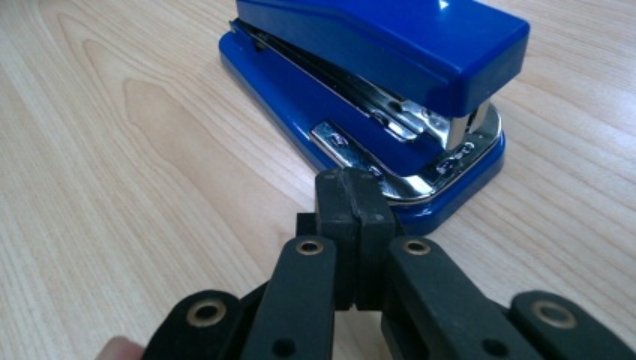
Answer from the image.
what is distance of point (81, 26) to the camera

21.0 centimeters from the camera.

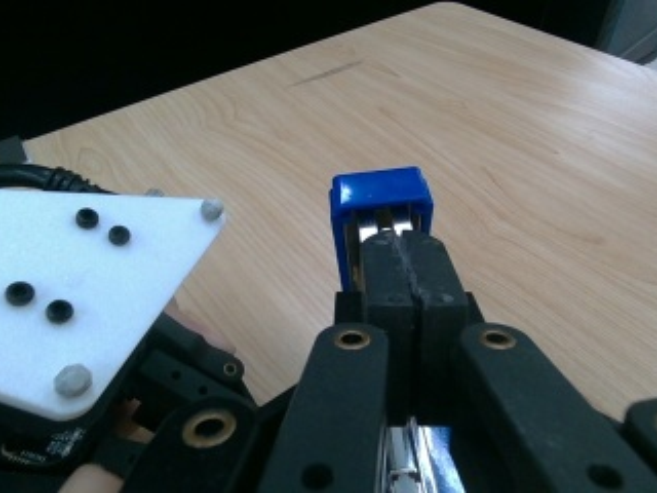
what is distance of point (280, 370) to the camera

22.6 centimeters from the camera.

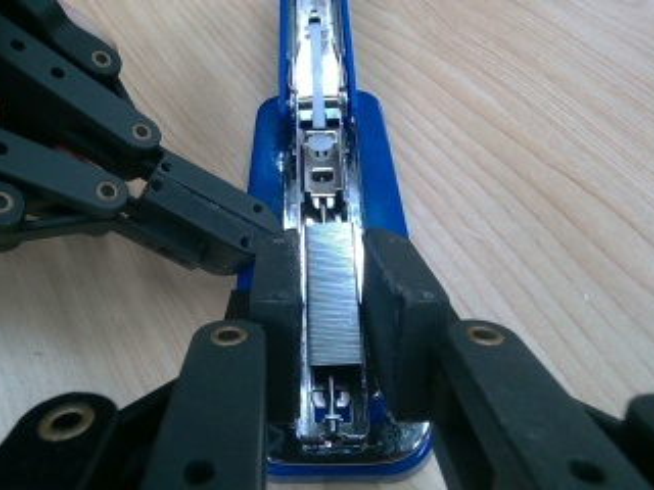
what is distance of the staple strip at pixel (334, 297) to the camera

9.7 centimeters from the camera.

